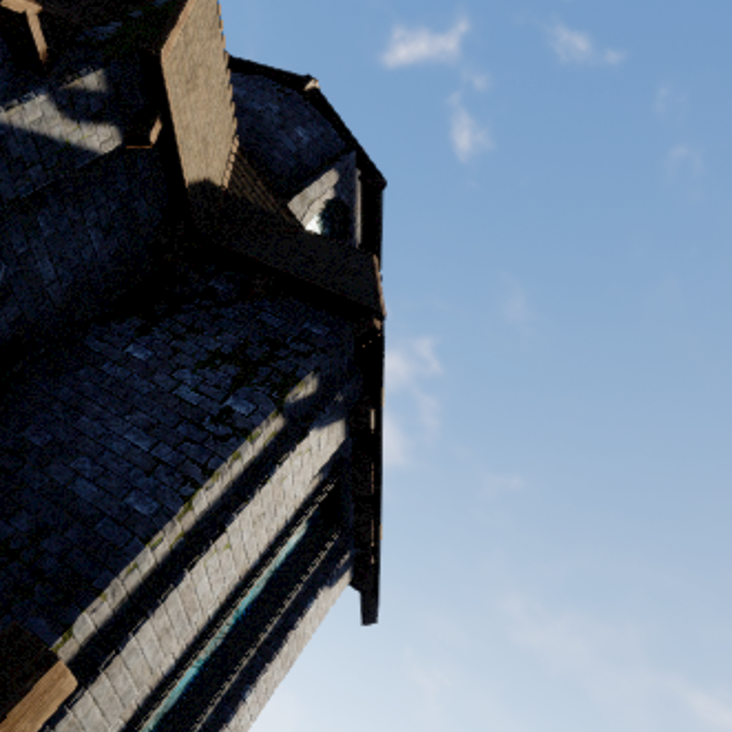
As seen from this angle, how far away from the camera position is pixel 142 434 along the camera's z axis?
7.87 m

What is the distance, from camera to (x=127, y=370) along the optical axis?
27.9 feet

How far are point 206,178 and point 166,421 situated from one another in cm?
404

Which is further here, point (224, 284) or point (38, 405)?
point (224, 284)

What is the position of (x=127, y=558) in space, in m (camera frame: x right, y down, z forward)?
(-2.24, 1.76, 6.89)

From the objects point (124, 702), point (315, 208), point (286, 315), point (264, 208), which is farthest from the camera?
point (315, 208)

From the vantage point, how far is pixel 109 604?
22.4 ft

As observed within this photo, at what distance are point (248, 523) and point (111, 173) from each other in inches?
176

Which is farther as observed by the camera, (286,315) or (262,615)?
(262,615)

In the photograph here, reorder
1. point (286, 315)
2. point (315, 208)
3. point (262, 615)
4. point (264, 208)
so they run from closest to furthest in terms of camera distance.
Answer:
point (286, 315)
point (262, 615)
point (264, 208)
point (315, 208)

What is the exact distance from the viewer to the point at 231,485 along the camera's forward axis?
790 cm

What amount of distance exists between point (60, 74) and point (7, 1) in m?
0.99

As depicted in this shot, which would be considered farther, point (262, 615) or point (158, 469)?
point (262, 615)

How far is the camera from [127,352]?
343 inches

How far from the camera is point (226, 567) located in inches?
321

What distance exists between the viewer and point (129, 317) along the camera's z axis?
361 inches

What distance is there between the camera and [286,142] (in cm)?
1376

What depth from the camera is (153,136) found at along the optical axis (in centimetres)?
790

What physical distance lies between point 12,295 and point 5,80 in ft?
7.69

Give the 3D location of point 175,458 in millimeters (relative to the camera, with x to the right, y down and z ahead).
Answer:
(-2013, 937, 7642)

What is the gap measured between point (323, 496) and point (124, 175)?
505 cm

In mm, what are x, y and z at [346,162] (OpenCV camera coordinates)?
(-441, -4313, 14480)

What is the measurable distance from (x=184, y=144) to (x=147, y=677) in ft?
20.1
